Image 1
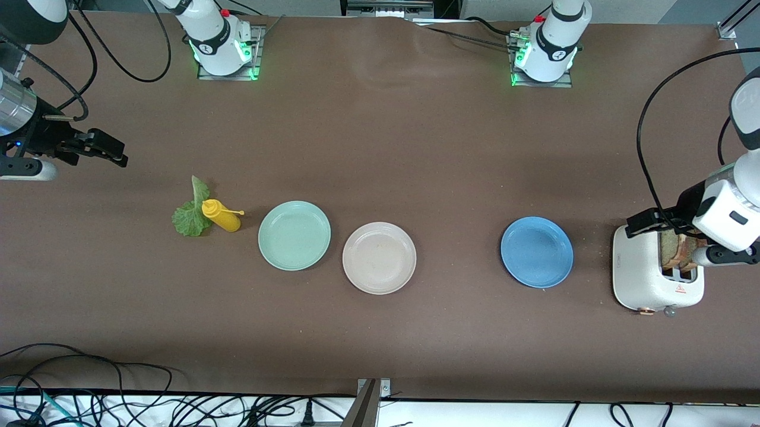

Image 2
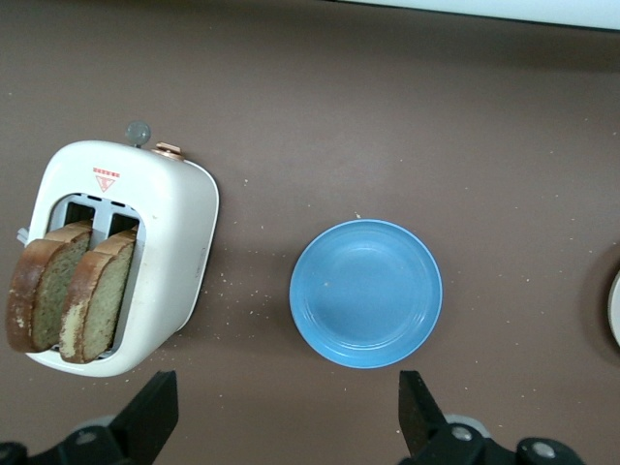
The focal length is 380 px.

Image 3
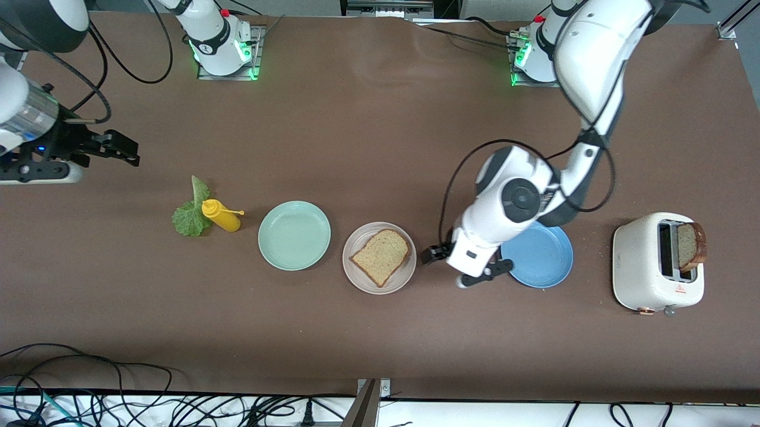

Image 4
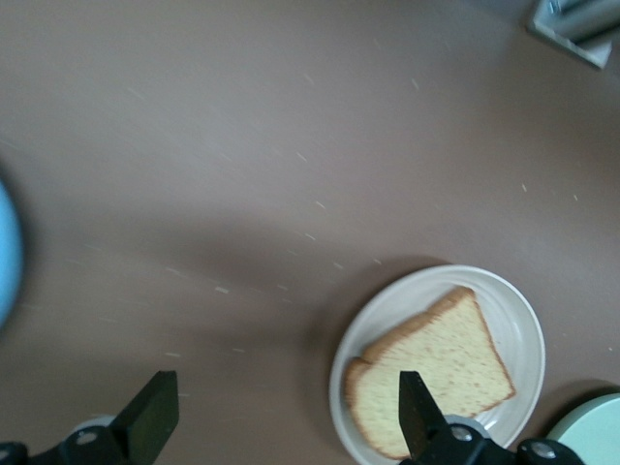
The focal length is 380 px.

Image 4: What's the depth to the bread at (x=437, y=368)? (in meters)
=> 0.320 metres
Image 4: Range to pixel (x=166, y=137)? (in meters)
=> 0.275 metres
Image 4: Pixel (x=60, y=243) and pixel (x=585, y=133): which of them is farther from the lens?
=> Pixel (x=585, y=133)
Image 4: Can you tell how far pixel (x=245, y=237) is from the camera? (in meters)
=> 0.298 metres
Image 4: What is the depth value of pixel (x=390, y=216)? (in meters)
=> 0.321 metres
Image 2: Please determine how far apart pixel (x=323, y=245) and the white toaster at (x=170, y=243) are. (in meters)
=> 0.202 metres
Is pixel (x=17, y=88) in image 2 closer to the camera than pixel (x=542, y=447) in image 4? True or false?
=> False
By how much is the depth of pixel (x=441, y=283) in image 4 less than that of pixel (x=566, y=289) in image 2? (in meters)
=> 0.193 metres
